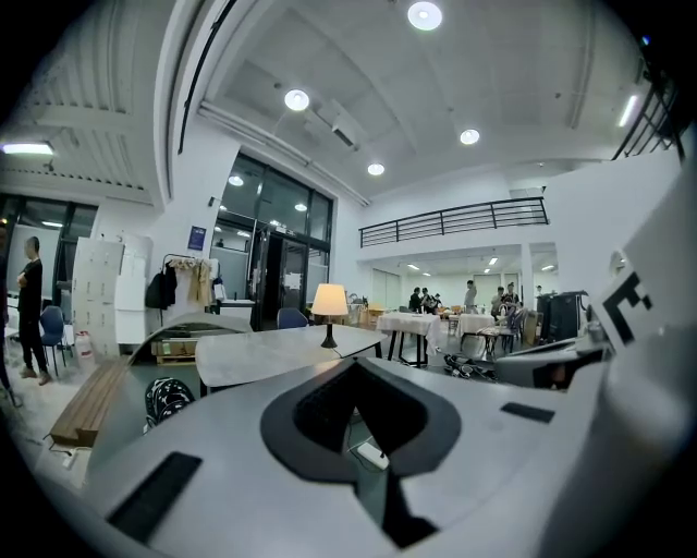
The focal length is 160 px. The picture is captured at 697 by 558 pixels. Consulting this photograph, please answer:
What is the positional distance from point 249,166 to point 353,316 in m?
5.49

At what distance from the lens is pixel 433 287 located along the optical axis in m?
7.14

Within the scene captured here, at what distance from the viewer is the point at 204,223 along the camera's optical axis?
2.60 metres

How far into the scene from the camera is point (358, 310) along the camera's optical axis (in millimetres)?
5594

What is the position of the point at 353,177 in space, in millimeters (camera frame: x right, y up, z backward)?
(103, 3630, -5426)

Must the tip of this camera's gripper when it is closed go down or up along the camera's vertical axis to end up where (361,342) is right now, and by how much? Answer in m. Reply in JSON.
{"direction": "down", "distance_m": 0.375}

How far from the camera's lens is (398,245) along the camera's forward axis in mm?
5368

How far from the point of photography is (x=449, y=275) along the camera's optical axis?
6789 mm

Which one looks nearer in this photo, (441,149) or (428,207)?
(441,149)

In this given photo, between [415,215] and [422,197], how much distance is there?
68.9 centimetres

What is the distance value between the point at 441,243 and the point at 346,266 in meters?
3.18

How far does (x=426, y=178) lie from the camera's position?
4933mm

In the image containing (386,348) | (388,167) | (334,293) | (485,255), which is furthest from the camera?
(388,167)

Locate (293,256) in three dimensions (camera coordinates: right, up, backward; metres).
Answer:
(-1.639, 0.591, -4.565)

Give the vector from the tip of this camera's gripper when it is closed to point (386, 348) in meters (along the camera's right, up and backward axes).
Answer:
(0.696, -1.358, -2.966)

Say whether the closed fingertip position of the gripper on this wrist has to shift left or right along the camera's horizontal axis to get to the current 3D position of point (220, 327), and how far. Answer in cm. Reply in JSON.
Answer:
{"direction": "left", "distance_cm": 176.6}

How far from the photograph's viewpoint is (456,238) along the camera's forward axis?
4.14 meters

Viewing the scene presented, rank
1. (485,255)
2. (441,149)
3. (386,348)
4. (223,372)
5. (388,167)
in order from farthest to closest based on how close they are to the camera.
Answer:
(388,167), (485,255), (441,149), (386,348), (223,372)

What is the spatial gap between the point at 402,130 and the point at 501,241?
3.94 metres

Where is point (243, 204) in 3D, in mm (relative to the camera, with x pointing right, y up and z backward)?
(-2674, 1821, -3492)

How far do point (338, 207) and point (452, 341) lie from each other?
212.70 inches

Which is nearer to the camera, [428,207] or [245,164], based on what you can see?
[245,164]

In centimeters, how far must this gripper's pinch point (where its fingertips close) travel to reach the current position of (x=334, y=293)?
79.6

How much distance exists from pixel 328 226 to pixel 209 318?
15.331 ft

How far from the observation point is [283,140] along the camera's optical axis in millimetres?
3494

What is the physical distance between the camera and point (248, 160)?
11.472 feet

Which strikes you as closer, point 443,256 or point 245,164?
point 245,164
